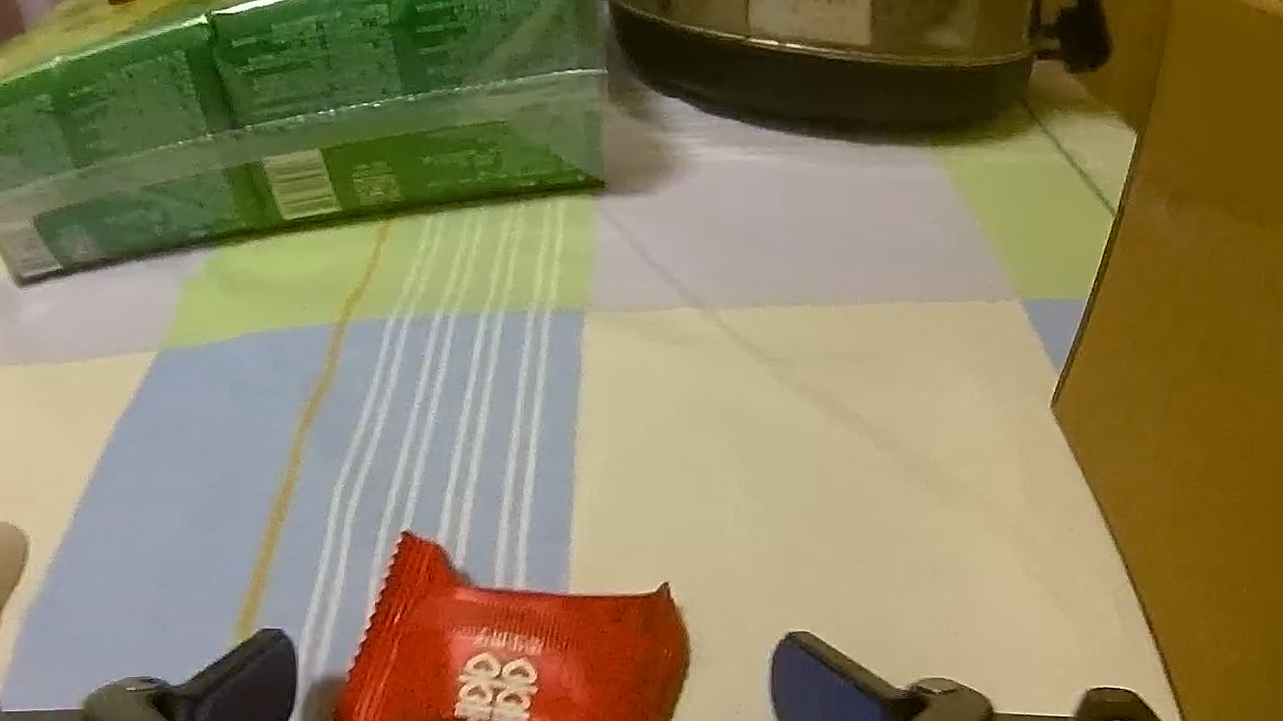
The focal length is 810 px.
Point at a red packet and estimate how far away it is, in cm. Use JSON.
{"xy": [579, 681], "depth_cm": 14.1}
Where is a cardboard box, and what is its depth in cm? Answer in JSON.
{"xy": [1177, 390], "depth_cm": 13.2}
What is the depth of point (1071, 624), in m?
0.151
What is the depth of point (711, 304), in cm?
23.8
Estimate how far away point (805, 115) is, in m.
0.304
